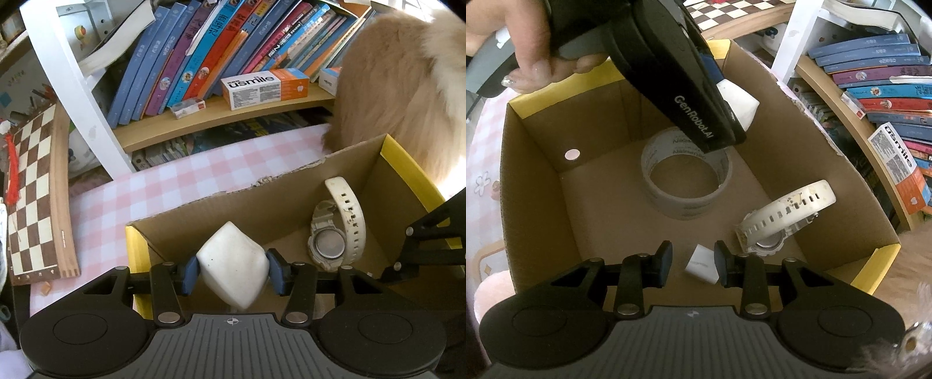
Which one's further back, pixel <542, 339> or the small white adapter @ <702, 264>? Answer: The small white adapter @ <702, 264>.
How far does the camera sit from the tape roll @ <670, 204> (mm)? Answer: Approximately 186 mm.
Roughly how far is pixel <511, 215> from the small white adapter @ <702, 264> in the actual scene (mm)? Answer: Approximately 142 mm.
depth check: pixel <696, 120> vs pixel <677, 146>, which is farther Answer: Pixel <677, 146>.
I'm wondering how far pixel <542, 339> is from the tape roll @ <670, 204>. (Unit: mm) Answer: Approximately 154 mm.
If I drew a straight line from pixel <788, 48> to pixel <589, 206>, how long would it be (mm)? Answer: Approximately 404 mm.
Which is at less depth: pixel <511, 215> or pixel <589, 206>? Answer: Pixel <511, 215>.
